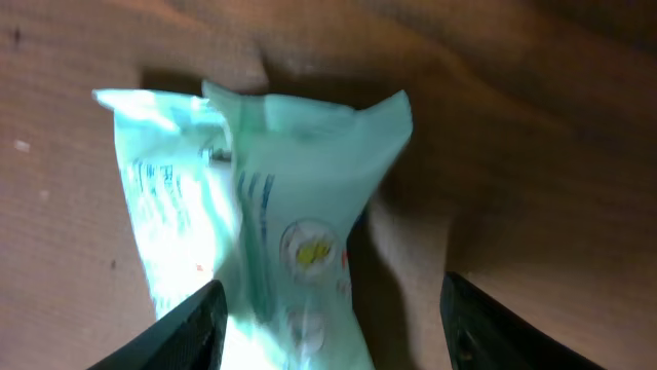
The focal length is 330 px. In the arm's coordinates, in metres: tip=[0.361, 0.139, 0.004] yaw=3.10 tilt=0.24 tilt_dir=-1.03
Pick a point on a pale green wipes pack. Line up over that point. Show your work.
Pale green wipes pack: pixel (254, 170)
Spot straight below the gripper: (324, 305)
Error right in the image: about -0.019 m
Error up in the image: about 0.039 m
Image right, in the arm's axes = (cos(yaw), sin(yaw)) = (cos(3.10), sin(3.10)) = (-0.999, 0.042)
Image up, in the arm's axes = (-sin(yaw), cos(yaw)) = (-0.042, -0.999)
Move = error right * image right + error up * image up = -0.019 * (-0.999, 0.042) + 0.039 * (-0.042, -0.999) = (0.017, -0.040) m
Goal = tip + move = (0.361, 0.139) + (0.017, -0.040) = (0.378, 0.099) m
Distance to move = sqrt(0.017^2 + (-0.040)^2) = 0.043 m
Already lined up (within 0.02 m)? 0.043 >= 0.02, so no
